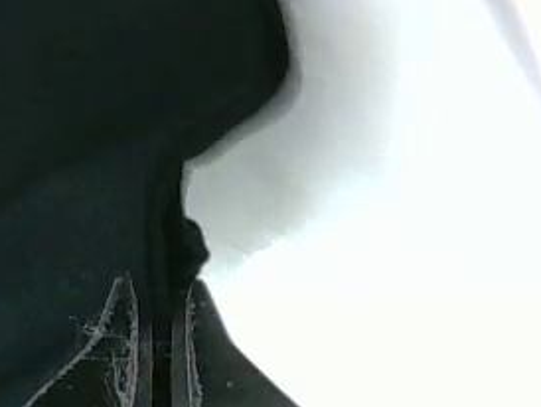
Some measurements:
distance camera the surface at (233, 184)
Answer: Somewhere near 22.2 centimeters.
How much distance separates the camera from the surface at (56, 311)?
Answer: Around 19.7 centimeters.
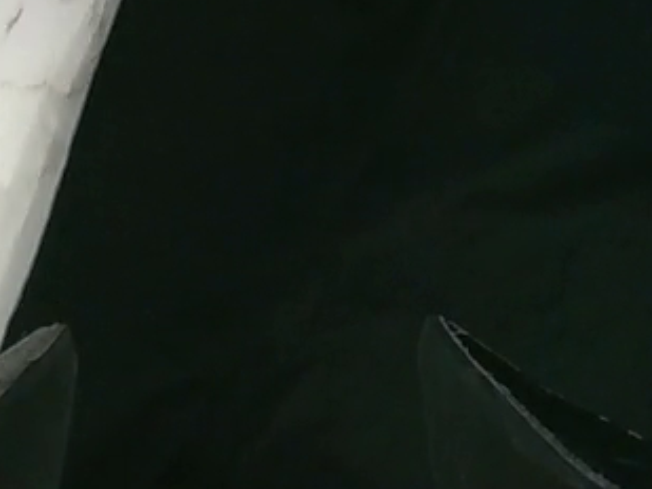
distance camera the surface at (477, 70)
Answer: Somewhere near 28.7 centimeters.
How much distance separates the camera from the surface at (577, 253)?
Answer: Around 33.6 centimeters.
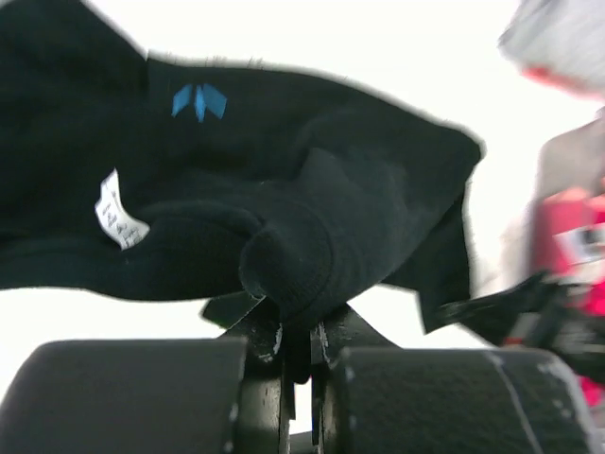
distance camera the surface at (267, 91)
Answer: Somewhere near 35.4 centimeters.
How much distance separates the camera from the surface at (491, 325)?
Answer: Around 39.5 centimeters.
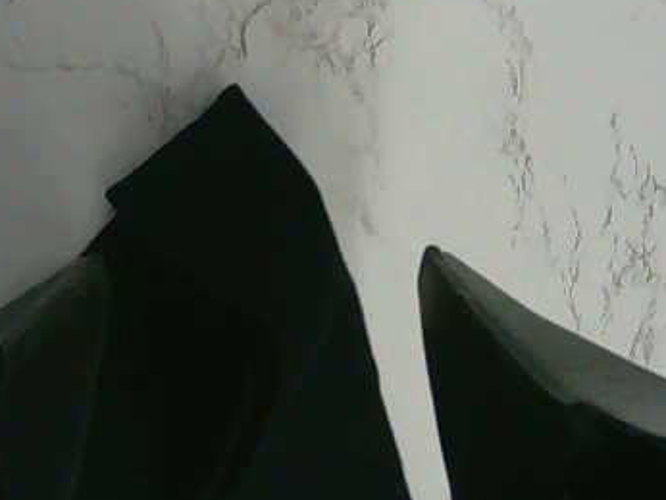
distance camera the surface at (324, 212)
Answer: Somewhere near 17.7 centimeters.
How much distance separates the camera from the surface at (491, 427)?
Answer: Around 10.6 centimeters.
